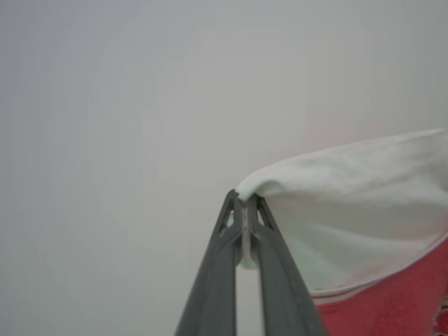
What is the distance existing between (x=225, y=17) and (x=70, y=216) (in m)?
0.34

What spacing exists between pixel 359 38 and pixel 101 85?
13.88 inches

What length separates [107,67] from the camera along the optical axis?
1.019 ft

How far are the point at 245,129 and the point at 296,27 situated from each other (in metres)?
0.15

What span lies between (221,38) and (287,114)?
0.13 metres

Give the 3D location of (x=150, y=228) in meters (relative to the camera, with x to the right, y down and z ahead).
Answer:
(-0.104, 0.085, 0.337)

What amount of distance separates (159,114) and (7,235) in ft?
0.91

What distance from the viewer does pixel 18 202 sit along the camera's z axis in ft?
1.10

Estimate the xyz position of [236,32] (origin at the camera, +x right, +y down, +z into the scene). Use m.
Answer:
(0.017, -0.179, 0.295)

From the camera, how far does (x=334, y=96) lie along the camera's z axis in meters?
0.30

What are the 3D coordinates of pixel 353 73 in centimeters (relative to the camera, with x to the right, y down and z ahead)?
(17.7, -13.0, 28.9)

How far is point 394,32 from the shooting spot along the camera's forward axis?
0.902 ft

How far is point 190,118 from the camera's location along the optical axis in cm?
31.3

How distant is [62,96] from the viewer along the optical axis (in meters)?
0.32

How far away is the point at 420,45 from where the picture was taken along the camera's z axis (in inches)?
10.68

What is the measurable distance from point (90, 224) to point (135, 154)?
0.12m

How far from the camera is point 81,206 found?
332 millimetres

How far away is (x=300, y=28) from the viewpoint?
0.952 ft
